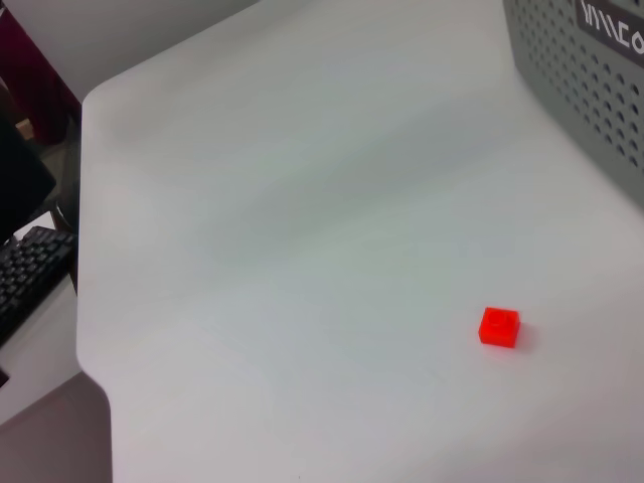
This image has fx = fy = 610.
Taking depth into account, the storage bin seen at (594, 81) and pixel (574, 385) are 14.2 centimeters apart.
The camera sees the storage bin seen at (594, 81) at a depth of 29.1 centimeters.
Of pixel (574, 385) and pixel (206, 445), the shallower in depth is pixel (574, 385).
When pixel (143, 24) and pixel (537, 442) are compared by distance to the camera, the closer is pixel (537, 442).
In this image, the depth of pixel (286, 387) is roughly 32.0 centimeters.
